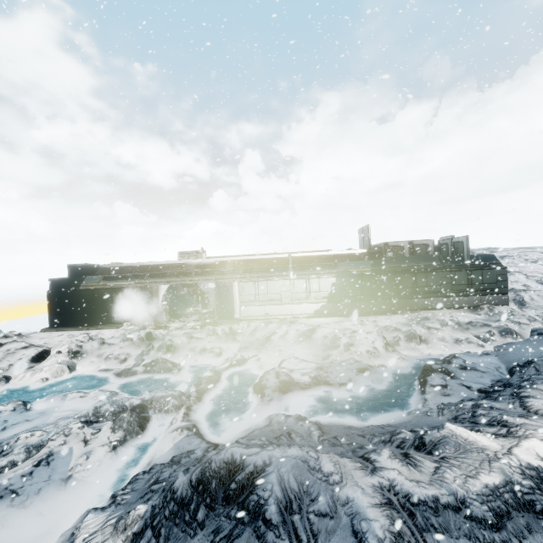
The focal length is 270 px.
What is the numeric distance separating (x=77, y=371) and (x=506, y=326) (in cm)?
2208

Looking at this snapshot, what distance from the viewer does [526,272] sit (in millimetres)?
27516

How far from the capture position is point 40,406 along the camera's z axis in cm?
1018

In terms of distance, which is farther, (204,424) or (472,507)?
(204,424)

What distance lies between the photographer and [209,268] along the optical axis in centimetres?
2150

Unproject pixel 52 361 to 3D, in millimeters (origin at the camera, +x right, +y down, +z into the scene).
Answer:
(-11145, 4549, 13797)

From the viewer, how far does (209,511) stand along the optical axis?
4.18 metres

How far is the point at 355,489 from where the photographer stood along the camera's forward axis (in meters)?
3.94

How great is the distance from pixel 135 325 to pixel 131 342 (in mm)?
3780

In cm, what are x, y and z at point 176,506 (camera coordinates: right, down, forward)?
(-152, 379, 437)

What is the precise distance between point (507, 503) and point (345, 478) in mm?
2084

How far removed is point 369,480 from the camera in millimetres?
4141

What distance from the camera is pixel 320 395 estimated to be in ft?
32.8

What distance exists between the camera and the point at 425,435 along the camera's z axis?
523 centimetres

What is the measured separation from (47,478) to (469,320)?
20.3 m

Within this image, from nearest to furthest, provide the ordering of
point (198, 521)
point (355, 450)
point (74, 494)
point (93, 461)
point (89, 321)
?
point (198, 521)
point (355, 450)
point (74, 494)
point (93, 461)
point (89, 321)

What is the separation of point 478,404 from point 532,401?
1122 mm

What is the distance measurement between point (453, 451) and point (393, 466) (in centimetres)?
117

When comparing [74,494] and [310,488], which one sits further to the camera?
[74,494]

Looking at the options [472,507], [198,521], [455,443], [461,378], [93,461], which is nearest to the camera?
[472,507]

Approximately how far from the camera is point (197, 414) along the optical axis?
354 inches

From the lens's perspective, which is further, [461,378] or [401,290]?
[401,290]

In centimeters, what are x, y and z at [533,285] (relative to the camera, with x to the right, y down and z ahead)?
(2314, 124, 2400)
